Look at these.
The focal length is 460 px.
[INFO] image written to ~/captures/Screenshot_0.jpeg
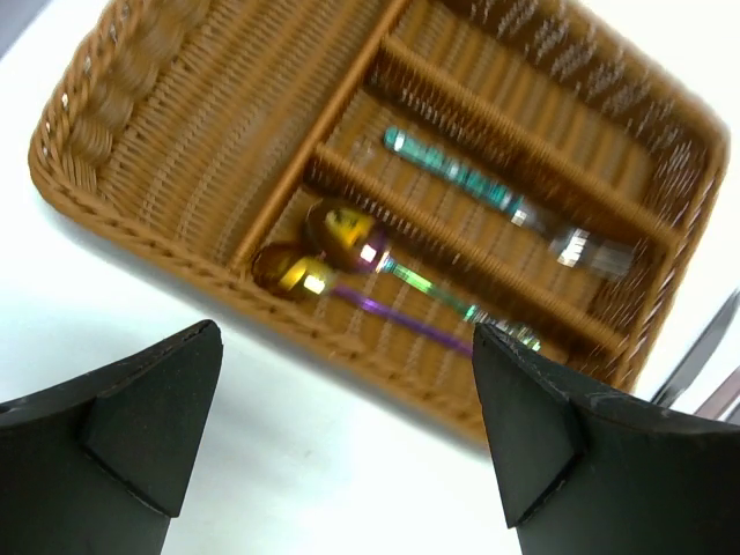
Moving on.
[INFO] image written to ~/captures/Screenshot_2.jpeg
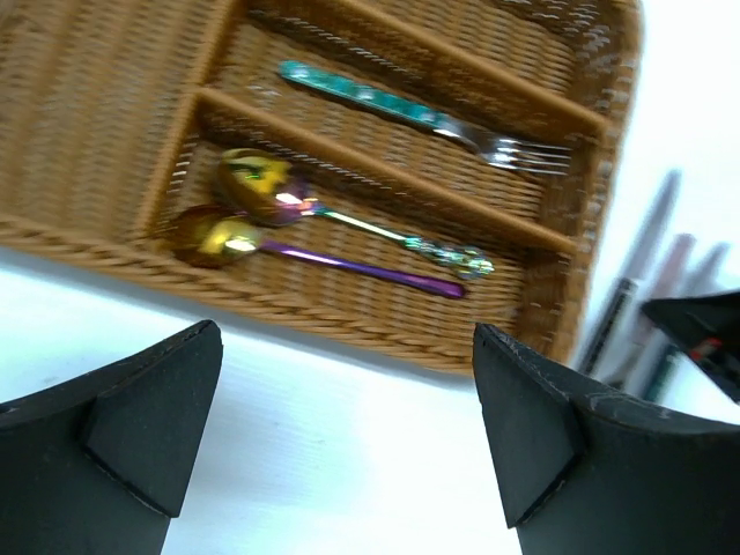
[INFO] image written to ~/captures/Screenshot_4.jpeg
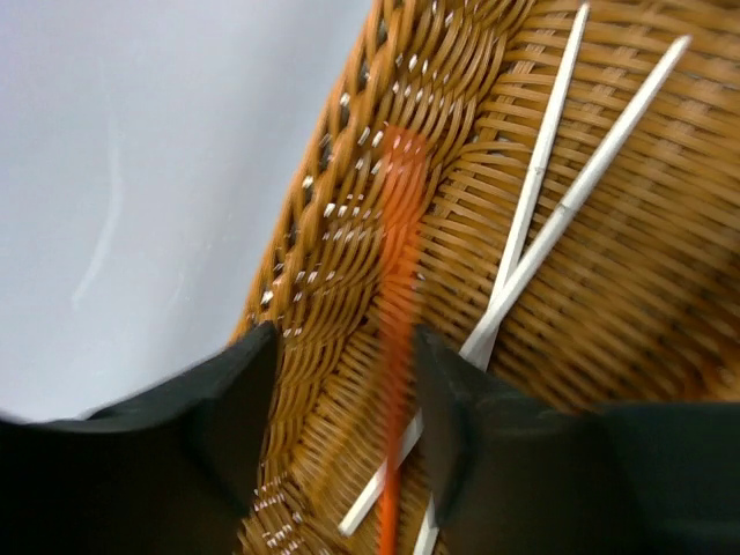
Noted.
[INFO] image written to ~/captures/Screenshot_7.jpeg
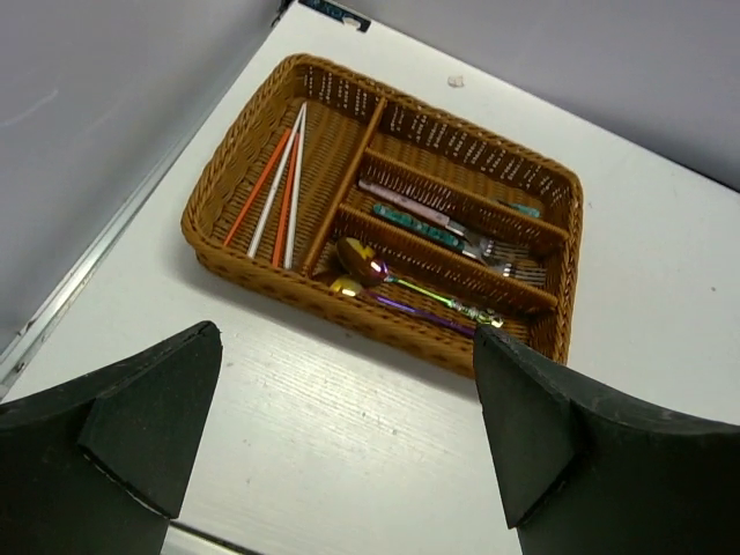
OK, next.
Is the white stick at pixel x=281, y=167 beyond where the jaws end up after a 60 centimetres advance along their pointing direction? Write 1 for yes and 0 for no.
0
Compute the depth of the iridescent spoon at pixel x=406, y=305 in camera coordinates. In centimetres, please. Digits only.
48.0
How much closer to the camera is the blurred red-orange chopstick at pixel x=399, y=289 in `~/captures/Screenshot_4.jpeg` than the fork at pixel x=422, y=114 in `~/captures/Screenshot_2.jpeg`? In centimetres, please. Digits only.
12.5
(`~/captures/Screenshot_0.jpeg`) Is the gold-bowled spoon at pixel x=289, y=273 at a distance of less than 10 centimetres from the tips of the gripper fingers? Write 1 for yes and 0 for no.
0
